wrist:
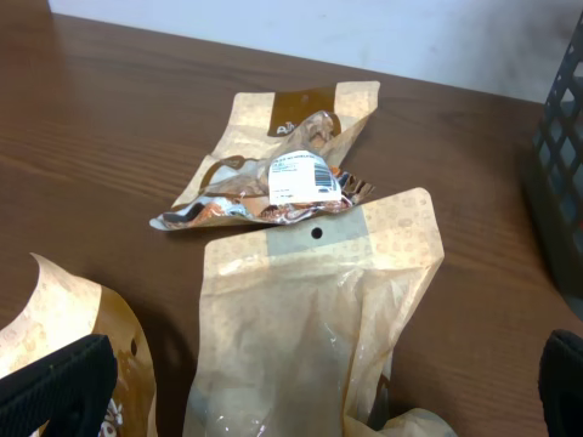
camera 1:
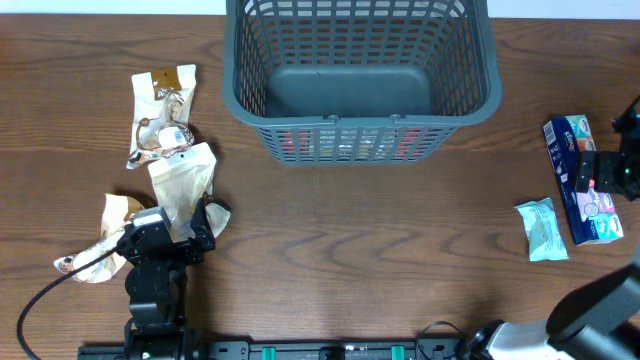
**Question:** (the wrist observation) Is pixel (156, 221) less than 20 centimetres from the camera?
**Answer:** no

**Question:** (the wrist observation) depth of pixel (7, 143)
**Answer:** 36 centimetres

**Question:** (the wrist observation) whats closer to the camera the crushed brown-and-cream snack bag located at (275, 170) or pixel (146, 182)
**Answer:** the crushed brown-and-cream snack bag located at (275, 170)

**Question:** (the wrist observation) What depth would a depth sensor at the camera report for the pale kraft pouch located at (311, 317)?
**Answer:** 20 centimetres

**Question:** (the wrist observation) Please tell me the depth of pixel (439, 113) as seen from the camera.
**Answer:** 47 centimetres

